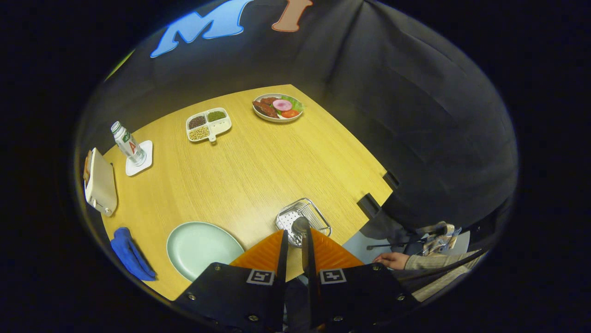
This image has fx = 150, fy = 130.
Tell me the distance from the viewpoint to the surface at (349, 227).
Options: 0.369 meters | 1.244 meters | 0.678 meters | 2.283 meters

0.369 meters

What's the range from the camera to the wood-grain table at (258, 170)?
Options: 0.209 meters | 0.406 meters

0.406 meters

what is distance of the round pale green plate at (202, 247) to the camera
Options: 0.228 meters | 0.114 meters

0.228 meters

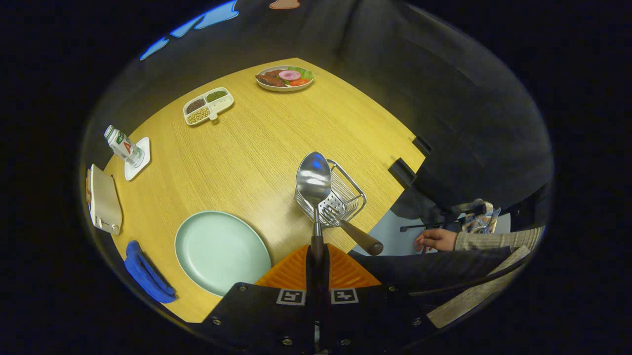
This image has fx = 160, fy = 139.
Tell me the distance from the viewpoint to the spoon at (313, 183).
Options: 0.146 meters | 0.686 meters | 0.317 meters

0.146 meters

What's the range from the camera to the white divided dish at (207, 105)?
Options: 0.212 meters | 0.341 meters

0.341 meters

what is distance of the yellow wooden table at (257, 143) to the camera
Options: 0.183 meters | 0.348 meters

0.348 meters

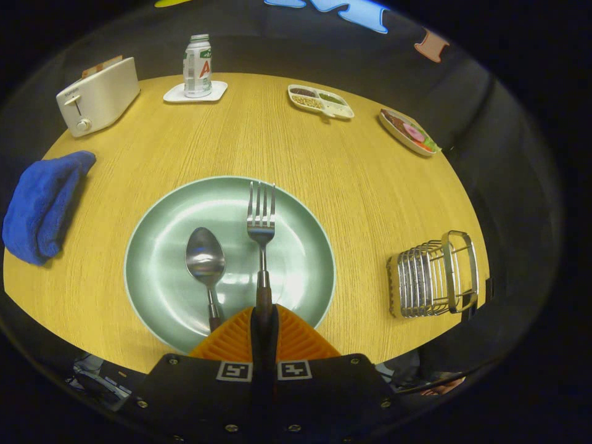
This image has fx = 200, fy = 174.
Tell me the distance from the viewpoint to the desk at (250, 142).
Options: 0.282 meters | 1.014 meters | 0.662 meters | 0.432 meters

0.282 meters

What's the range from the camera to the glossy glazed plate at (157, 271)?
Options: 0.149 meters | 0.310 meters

0.149 meters

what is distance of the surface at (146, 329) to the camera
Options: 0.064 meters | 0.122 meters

0.122 meters

